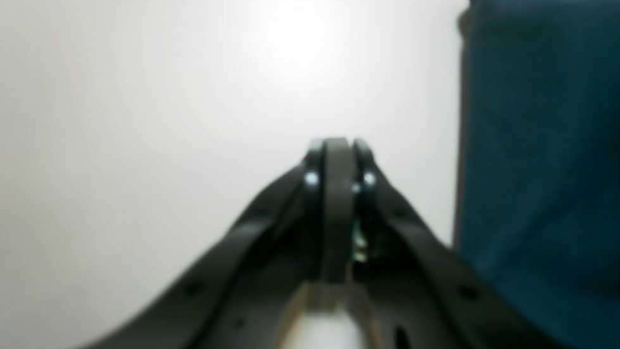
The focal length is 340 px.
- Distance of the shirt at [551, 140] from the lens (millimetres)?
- 128 mm
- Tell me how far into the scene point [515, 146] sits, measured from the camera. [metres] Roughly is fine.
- 0.13 m
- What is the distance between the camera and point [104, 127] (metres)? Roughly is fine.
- 0.13 m
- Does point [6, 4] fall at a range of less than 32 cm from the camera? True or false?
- true
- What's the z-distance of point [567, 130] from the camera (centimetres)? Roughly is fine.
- 13 cm
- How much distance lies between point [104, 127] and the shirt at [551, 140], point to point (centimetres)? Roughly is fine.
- 17 cm
